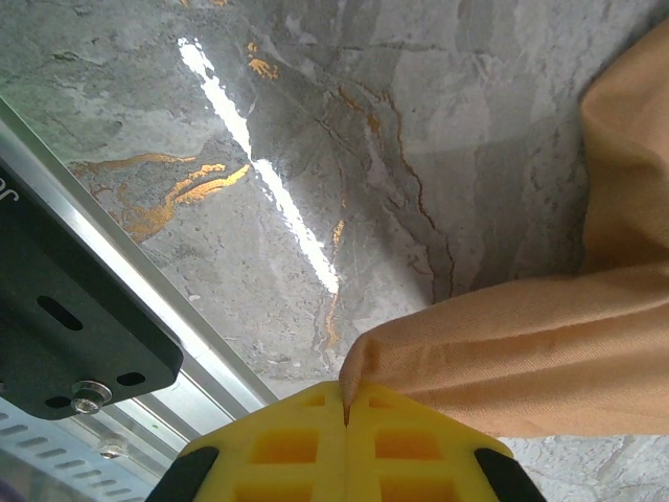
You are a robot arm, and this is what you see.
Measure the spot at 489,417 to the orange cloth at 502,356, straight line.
3 cm
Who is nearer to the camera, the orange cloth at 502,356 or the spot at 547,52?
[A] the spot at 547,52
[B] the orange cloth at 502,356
[A]
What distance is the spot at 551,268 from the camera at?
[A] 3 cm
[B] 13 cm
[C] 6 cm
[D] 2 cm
[B]
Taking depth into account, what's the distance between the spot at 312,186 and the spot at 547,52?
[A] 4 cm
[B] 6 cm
[B]
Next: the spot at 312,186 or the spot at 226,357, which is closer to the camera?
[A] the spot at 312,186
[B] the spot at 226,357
[A]
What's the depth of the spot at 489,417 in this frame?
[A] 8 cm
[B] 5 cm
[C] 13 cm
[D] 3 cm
[C]
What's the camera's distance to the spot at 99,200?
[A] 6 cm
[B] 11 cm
[B]
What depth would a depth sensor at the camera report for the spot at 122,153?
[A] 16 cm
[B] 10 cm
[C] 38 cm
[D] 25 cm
[B]
